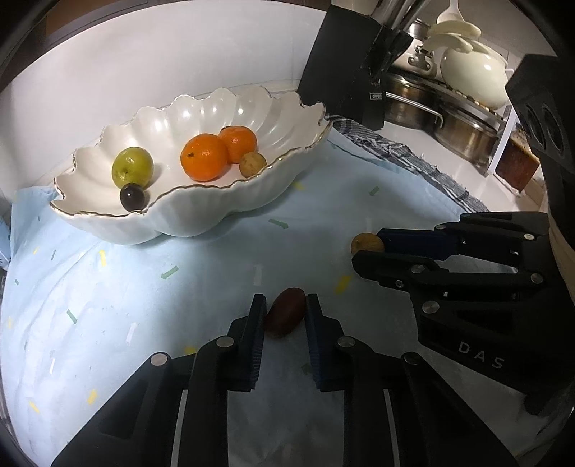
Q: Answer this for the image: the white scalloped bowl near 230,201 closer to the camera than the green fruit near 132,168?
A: Yes
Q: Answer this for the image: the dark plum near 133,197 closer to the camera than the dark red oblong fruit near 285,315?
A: No
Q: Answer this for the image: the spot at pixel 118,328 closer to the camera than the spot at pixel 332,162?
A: Yes
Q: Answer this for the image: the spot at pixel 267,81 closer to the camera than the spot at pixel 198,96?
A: No
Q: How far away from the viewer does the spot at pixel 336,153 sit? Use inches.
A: 9.9 inches
